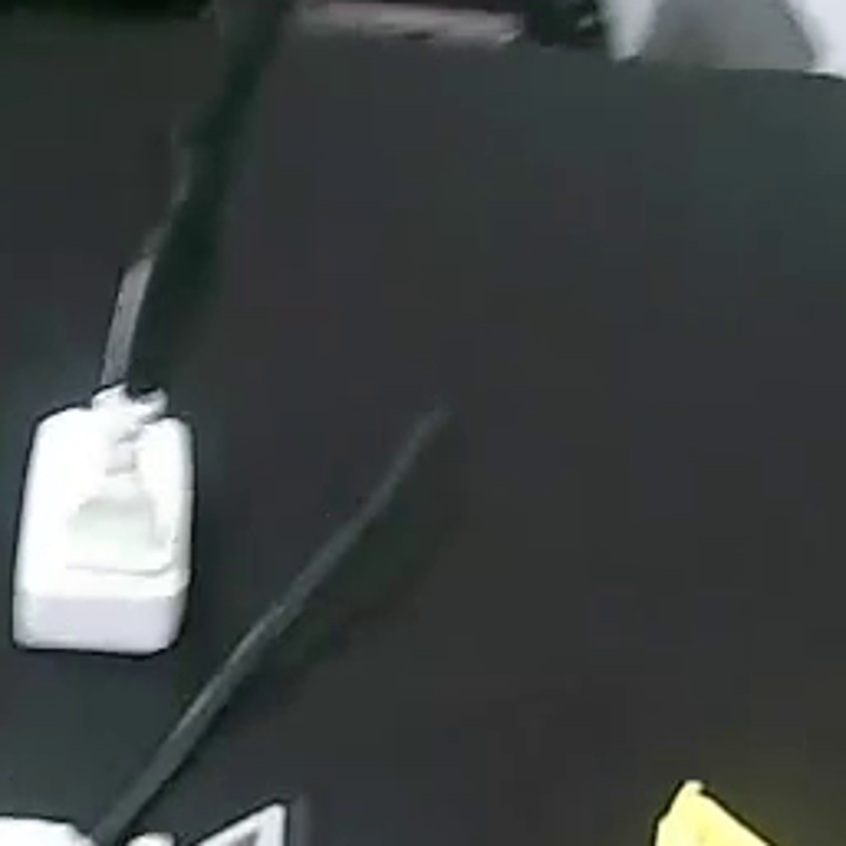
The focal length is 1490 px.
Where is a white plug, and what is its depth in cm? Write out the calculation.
Pixel: (100, 574)
Opposite edges: (21, 514), (189, 526)
Span in the image = √((189 − 21)² + (526 − 514)²) = 168 px
Real span ≈ 3.3 cm
Depth = focal length × real span ÷ span in the image = 1490 × 3.3 ÷ 168 = 29.3 cm
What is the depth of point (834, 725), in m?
0.321
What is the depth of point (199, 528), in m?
0.321
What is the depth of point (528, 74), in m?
0.454
